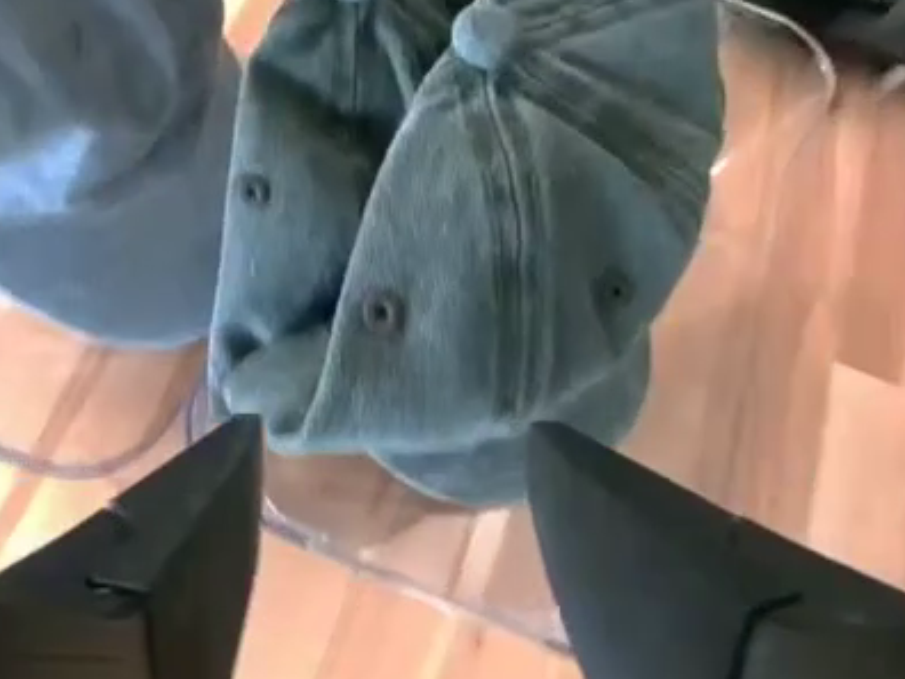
to line up with the gripper, the hat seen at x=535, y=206 should go in the frame to the left.
For the hat seen at x=535, y=206 to end up where the round fabric button seen at x=485, y=26 is, the camera-frame move is 0.4 inches left, 1.4 inches up and 0.1 inches back.
